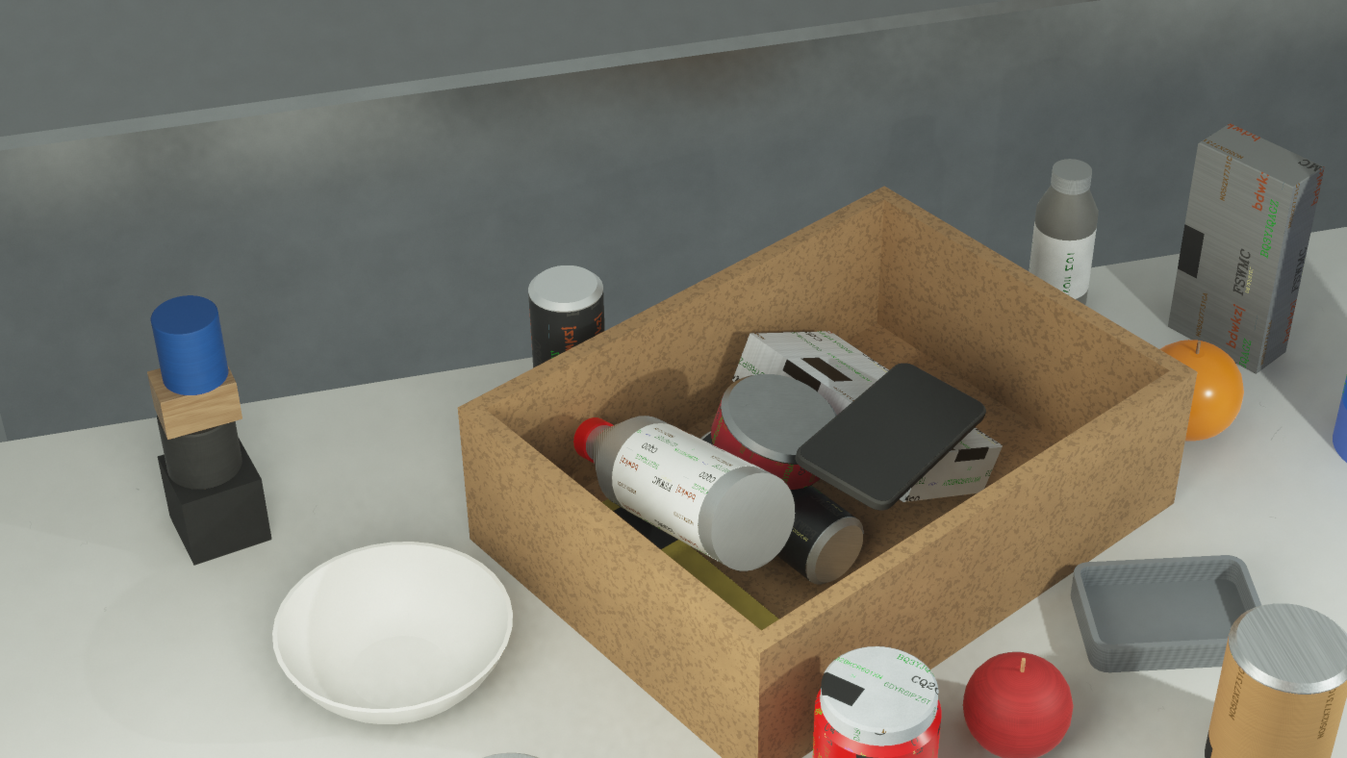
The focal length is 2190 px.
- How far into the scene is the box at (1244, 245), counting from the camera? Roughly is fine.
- That's 162 centimeters.
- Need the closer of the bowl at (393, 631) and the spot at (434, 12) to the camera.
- The closer one is the bowl at (393, 631).
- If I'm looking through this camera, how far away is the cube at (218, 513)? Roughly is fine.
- It's roughly 151 centimeters from the lens.
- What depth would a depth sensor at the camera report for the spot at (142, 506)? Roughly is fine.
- I'd estimate 157 centimeters.
